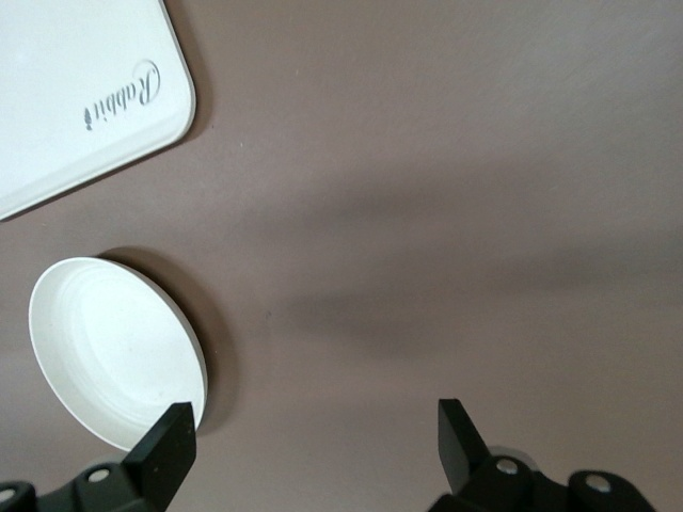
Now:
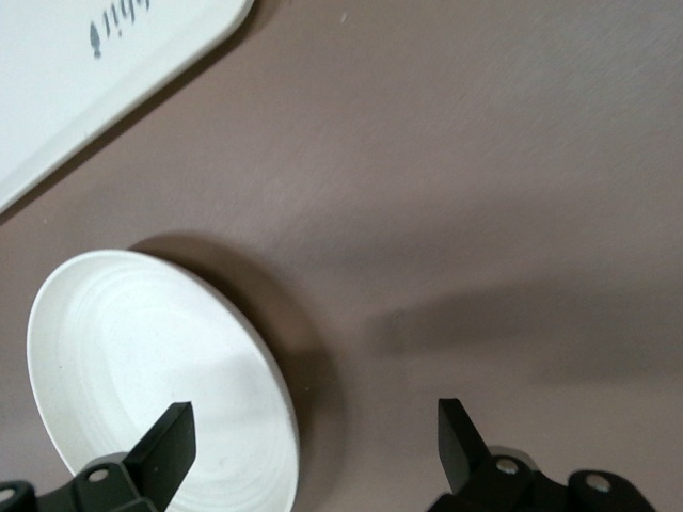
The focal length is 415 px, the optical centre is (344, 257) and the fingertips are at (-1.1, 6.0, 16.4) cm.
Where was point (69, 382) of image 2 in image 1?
[57, 336]
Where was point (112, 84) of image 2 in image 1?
[98, 148]
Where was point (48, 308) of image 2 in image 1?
[44, 289]
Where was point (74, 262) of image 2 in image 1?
[61, 264]
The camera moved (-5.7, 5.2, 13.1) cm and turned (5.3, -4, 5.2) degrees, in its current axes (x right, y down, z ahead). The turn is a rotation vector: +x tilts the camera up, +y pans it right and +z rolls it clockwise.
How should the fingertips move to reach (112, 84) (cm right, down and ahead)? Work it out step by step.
Match in image 1: (98, 148)
Lens distortion: small
Without the rotation = (98, 148) rotated by (-5.3, 4, -5.2) degrees = (133, 211)
Shift in y = 211 - 84 = 127 px
Pixels from centre = 211 - 257 = -46 px
Depth = (focal length * move down - pixels from centre * move ahead) / shift = (415 * 5.2 - (-46) * 13.1) / 127 = (2158 - (-602.6)) / 127 = 2760.6 / 127 = 21.7 cm
Right of the camera ~ -12.3 cm
Down from the camera ~ -9.2 cm
Offset = (right, down, depth) - fingertips = (-12.3, -9.2, 21.7) - (-1.1, 6.0, 16.4) = (-11.2, -15.2, 5.3) cm
Is that point where the fingertips would close? no
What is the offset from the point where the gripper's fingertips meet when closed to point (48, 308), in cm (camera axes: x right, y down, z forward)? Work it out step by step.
Match in image 1: (44, 289)
Lens distortion: too large to triangulate
Depth ~ 24.9 cm
Right of the camera ~ -18.0 cm
Down from the camera ~ 3.1 cm
Offset = (right, down, depth) - fingertips = (-18.0, 3.1, 24.9) - (-1.1, 6.0, 16.4) = (-16.9, -2.9, 8.5) cm
Is that point where the fingertips would close? no
